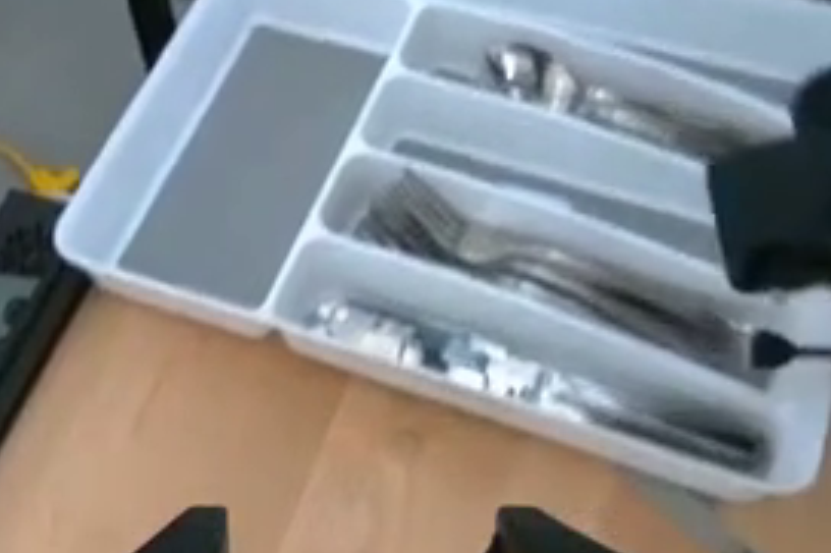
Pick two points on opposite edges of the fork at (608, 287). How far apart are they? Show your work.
Physical size ~ 20.1 cm
Edges: (377, 200), (746, 339)
Size in pixels = sqrt((746 - 377)**2 + (339 - 200)**2) = 394 px
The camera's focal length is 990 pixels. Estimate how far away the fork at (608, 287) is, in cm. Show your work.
Depth = focal length * physical size / size in pixels = 990 * 20.1 / 394 = 50.5 cm
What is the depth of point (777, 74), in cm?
57.7
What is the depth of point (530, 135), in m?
0.551
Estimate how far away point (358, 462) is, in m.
0.502
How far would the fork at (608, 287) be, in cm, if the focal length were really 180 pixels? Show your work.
Depth = focal length * physical size / size in pixels = 180 * 20.1 / 394 = 9.2 cm
